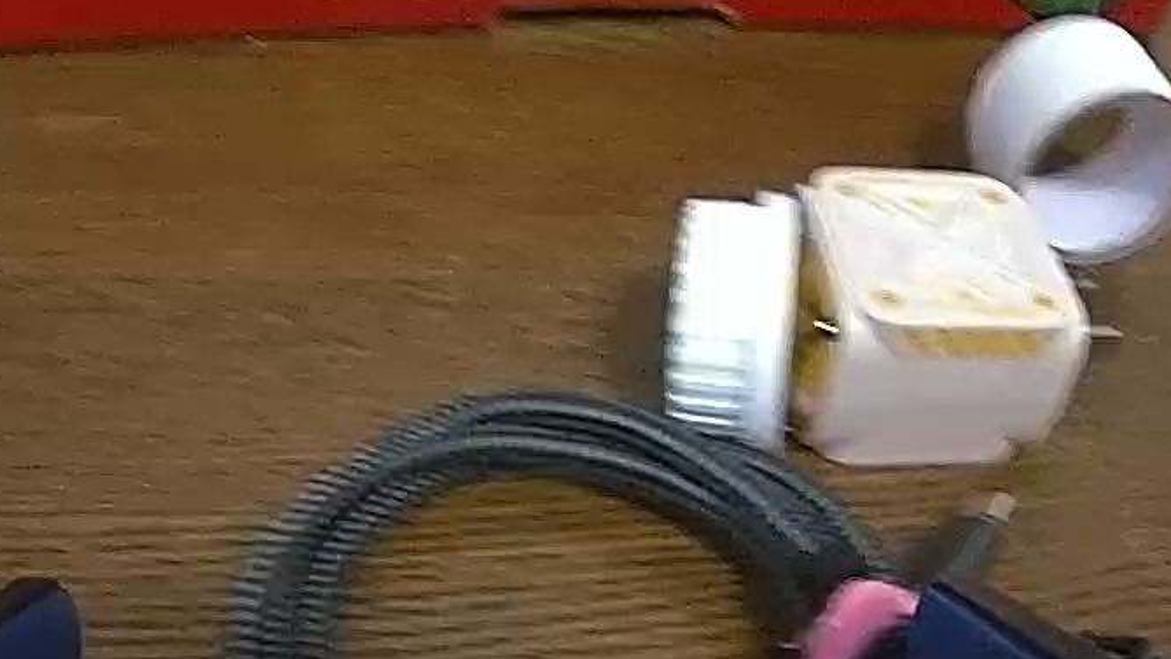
Q1. Poking the white plug adapter so it moves toward the image's vertical centre line: right or left side?
A1. right

Q2. If a text caption were centered exactly between the white cap @ <726, 315> and the white plug adapter, on which side of the caption would the white plug adapter be: right or left?
A2. right

